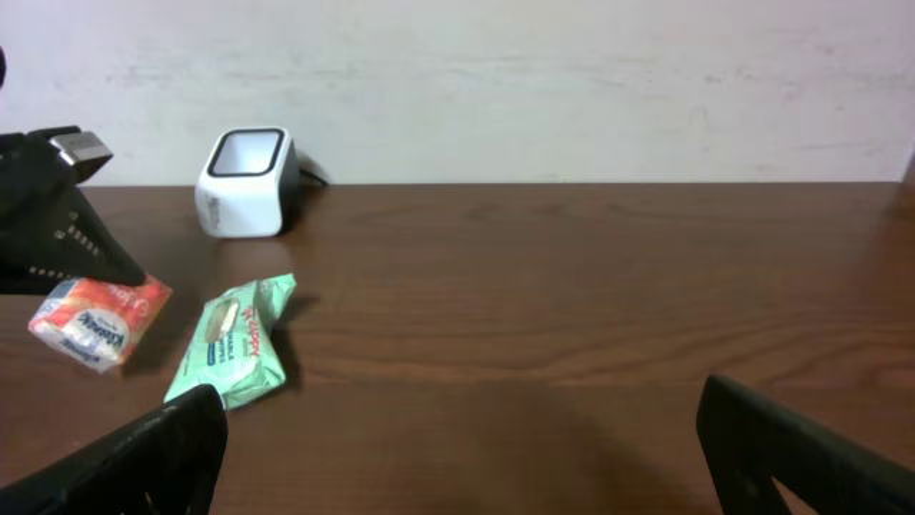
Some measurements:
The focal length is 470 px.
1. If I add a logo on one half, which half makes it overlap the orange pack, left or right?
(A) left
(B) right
A
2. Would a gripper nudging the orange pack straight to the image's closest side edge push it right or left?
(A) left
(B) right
A
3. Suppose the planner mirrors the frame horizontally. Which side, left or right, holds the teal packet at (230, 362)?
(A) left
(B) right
B
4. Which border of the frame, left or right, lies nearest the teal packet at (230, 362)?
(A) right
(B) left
B
